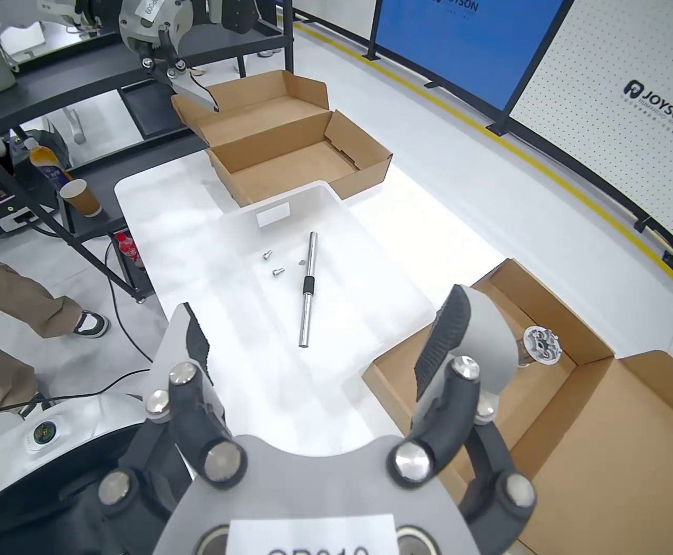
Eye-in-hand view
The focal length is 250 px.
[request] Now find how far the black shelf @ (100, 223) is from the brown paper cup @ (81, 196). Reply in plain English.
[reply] The distance separating the brown paper cup @ (81, 196) and the black shelf @ (100, 223) is roughly 8.6 centimetres.
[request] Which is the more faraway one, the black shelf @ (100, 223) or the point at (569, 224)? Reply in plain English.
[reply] Between the black shelf @ (100, 223) and the point at (569, 224), the object deeper in the scene is the point at (569, 224).
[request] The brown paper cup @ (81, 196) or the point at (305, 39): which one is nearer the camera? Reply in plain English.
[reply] Checking the brown paper cup @ (81, 196) against the point at (305, 39), the one with less depth is the brown paper cup @ (81, 196).
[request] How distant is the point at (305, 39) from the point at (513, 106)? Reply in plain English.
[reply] Taking depth into account, the point at (513, 106) and the point at (305, 39) are 213.5 centimetres apart.
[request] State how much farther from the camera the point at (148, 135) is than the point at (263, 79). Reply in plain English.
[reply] Along the optical axis, the point at (148, 135) is offset behind the point at (263, 79) by 39.1 centimetres.
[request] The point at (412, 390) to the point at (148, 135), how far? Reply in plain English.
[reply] The real-world distance between the point at (412, 390) and the point at (148, 135) is approximately 136.1 centimetres.
